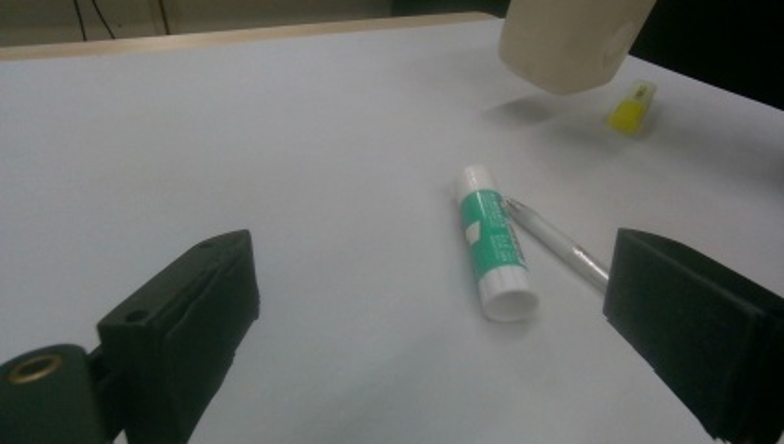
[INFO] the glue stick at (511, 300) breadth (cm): 2.3
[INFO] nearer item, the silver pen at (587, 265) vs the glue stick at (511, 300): glue stick
